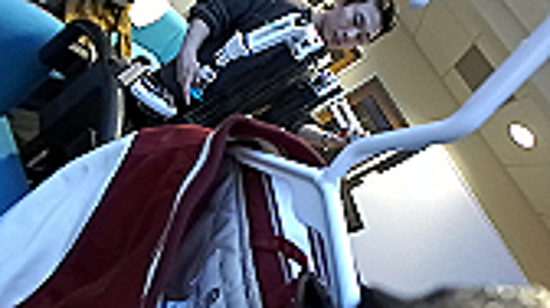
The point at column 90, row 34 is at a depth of 66cm.
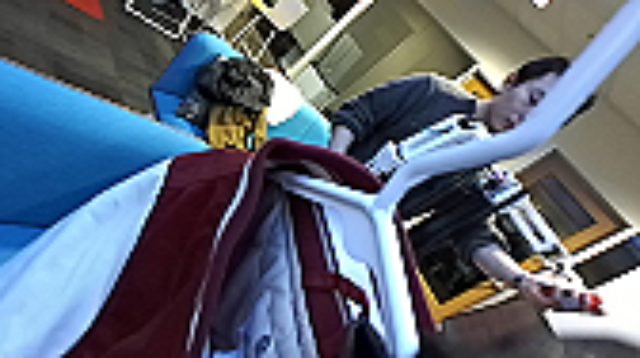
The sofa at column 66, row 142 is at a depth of 69cm.
